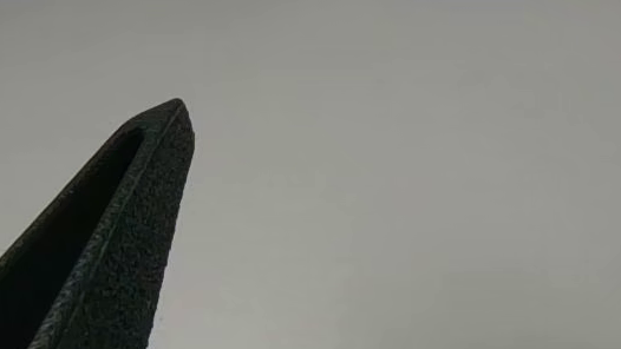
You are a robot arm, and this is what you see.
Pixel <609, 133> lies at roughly 311 mm from the camera.
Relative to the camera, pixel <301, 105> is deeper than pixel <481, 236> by 73 mm.
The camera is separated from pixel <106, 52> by 410 mm.
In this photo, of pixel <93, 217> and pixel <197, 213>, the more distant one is pixel <197, 213>.
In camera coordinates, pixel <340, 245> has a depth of 289 mm.
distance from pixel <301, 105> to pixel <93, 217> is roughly 257 mm
